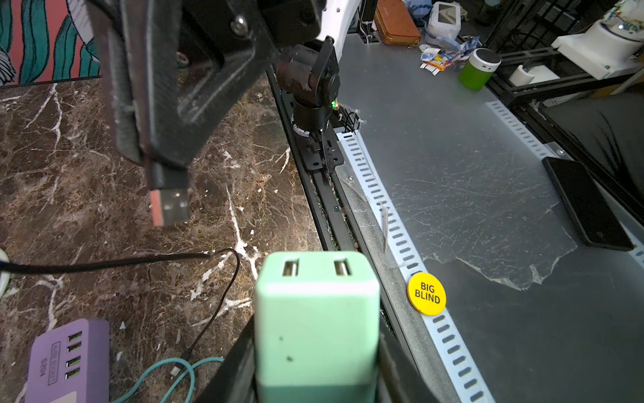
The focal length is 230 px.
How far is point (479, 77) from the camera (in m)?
0.521
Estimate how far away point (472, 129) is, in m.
0.472
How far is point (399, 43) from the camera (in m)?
0.597
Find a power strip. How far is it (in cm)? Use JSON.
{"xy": [68, 376], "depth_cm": 21.8}
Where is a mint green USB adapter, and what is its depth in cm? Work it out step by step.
Position in the image: (316, 290)
Opposite edges: (255, 327), (378, 327)
Size in the image = 378 - 255 = 123 px
Actual size ≈ 3.8 cm
Distance = focal length * actual size / size in the image = 230 * 3.8 / 123 = 7.1 cm
